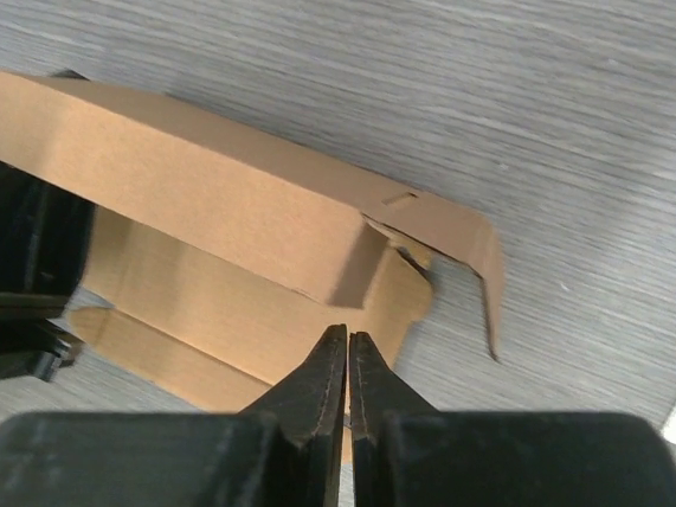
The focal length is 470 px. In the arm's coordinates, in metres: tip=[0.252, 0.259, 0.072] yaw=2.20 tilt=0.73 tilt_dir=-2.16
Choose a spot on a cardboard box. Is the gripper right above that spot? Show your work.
Cardboard box: pixel (240, 239)
Spot straight below the gripper: (385, 302)
Gap right in the image ≈ -0.020 m
Gap up in the image ≈ 0.034 m
Image right, in the arm's axes = (cos(yaw), sin(yaw)) = (cos(2.20), sin(2.20)) = (-0.589, 0.808)
Image up, in the arm's axes = (-sin(yaw), cos(yaw)) = (-0.808, -0.589)
Move = gap right * image right + gap up * image up = -0.020 * (-0.589, 0.808) + 0.034 * (-0.808, -0.589) = (-0.016, -0.036) m
Target = tip + move = (0.252, 0.259) + (-0.016, -0.036) = (0.236, 0.223) m
Distance to move = sqrt((-0.016)^2 + (-0.036)^2) = 0.039 m
Lined up (within 0.02 m)? 0.039 >= 0.02, so no
